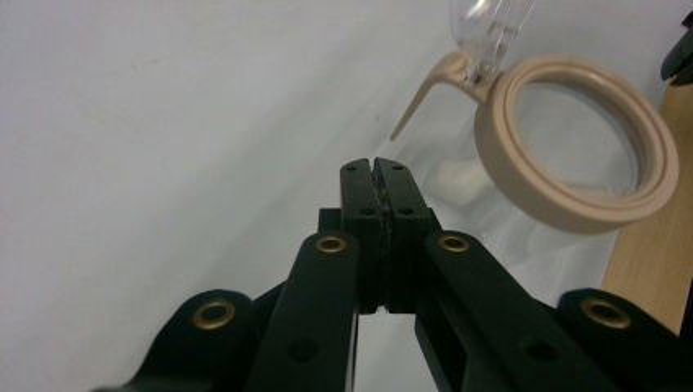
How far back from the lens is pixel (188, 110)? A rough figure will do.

22 cm.

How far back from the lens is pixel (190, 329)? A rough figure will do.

6 cm.

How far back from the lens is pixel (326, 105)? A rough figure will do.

24 cm.

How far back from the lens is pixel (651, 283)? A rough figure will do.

23 cm.

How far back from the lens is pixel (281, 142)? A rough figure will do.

23 cm.

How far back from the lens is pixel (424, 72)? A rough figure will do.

27 cm.

